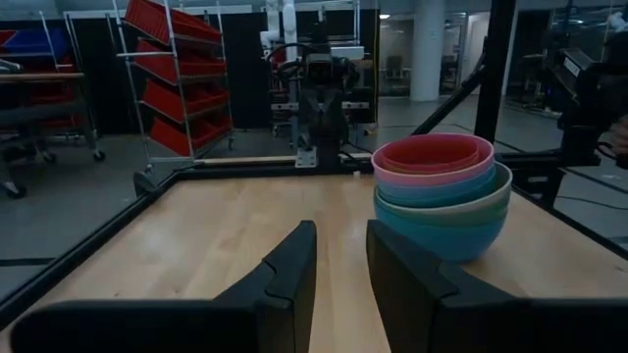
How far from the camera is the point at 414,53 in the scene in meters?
5.393

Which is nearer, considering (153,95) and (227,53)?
(153,95)

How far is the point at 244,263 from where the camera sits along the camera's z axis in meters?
0.433

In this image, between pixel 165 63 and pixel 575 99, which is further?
pixel 165 63

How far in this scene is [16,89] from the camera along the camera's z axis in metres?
2.985

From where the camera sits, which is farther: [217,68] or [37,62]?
[37,62]

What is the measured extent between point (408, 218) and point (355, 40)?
4.370 m

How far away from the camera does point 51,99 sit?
329.7 cm

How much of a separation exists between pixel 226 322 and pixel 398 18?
6.023 meters

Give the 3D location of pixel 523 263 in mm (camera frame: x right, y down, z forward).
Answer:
(268, 108, 407)

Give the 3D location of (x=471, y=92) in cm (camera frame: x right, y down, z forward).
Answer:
(35.2, -19.7, 71.6)

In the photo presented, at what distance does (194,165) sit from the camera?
0.821 metres

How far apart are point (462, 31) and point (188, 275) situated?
6130 mm

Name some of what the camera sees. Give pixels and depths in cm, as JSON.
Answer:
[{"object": "red bowl", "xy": [432, 155], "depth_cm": 46.5}]

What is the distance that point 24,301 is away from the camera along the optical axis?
0.356 m

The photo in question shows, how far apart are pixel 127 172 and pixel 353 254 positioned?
335.6cm

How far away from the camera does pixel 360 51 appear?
8.897ft

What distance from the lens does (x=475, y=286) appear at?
0.063 m
